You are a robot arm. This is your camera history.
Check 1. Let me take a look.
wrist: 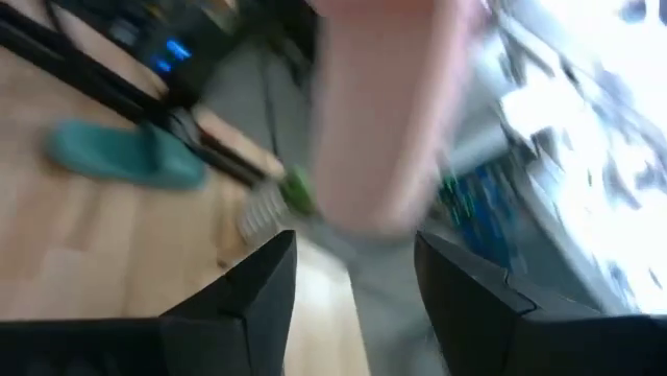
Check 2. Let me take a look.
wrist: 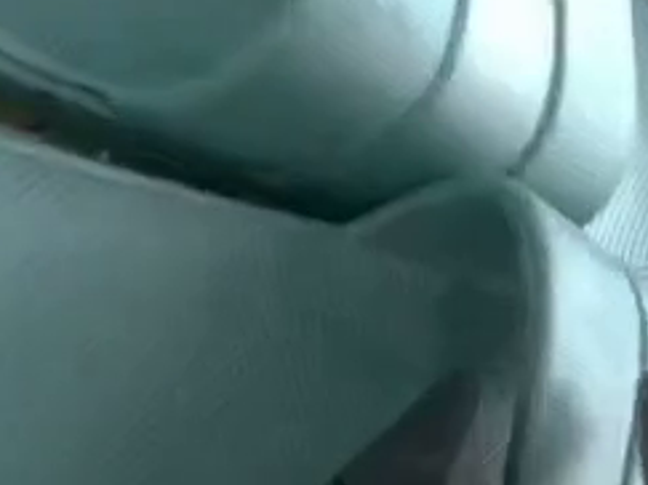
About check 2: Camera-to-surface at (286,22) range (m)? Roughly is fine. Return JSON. {"result_m": 0.1}
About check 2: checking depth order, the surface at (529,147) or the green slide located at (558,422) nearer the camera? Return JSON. {"result": "green slide located at (558,422)"}
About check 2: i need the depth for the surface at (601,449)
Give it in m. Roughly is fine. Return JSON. {"result_m": 0.1}
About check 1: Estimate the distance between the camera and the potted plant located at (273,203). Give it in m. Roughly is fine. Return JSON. {"result_m": 0.7}
